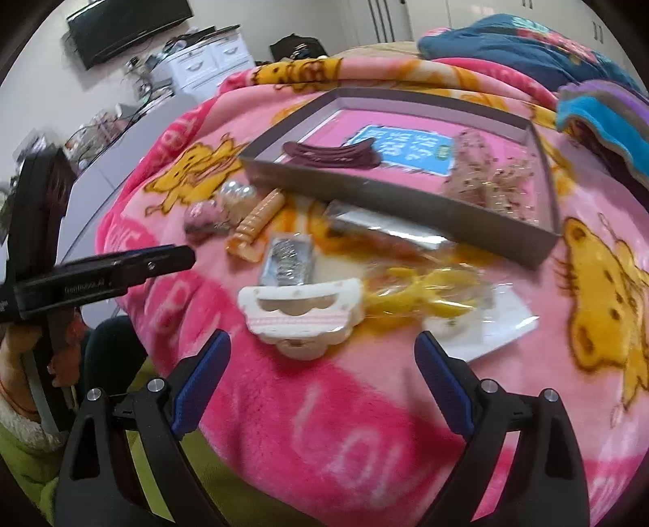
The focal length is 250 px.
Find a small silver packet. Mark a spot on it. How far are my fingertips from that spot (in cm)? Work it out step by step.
Where the fingertips would meet: at (325, 336), depth ~ 12.9 cm
Small silver packet: at (288, 264), depth ~ 16.6 cm
Ahead = object depth - fingertip depth = 16.6 - 12.9 = 3.7 cm
Right of the fingertips ~ -2.4 cm
Down from the fingertips ~ -3.9 cm
Distance = sqrt(ahead**2 + right**2 + down**2) = sqrt(3.7**2 + (-2.4)**2 + (-3.9)**2) = 5.9 cm
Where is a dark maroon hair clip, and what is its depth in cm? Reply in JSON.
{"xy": [331, 156], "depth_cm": 24.5}
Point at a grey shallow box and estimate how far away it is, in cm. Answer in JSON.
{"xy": [405, 202], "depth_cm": 16.8}
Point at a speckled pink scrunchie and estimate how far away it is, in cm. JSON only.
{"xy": [479, 174], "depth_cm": 16.0}
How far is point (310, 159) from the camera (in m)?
0.252
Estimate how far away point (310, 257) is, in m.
0.172
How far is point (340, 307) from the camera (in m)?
0.133
